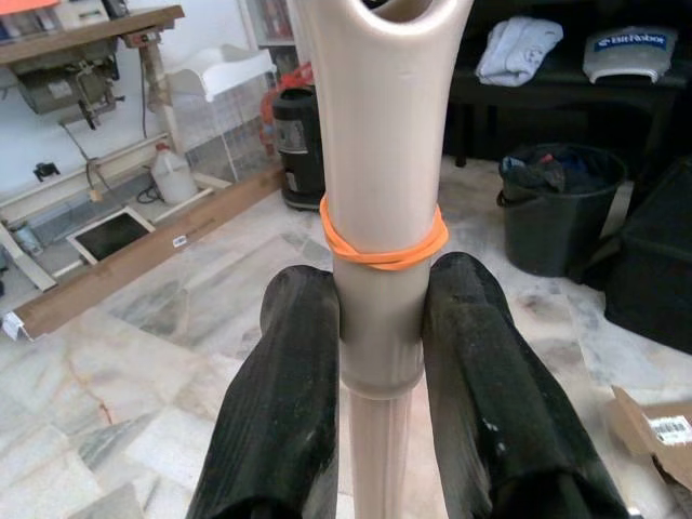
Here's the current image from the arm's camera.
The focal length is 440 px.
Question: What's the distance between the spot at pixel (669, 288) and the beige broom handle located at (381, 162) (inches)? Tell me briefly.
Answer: Straight line: 39.5 inches.

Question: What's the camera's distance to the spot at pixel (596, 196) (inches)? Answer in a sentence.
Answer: That's 38.1 inches.

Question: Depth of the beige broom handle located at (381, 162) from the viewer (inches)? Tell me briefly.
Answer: 2.8 inches.

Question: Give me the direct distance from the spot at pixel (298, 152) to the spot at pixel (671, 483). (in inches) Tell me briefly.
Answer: Roughly 48.8 inches.

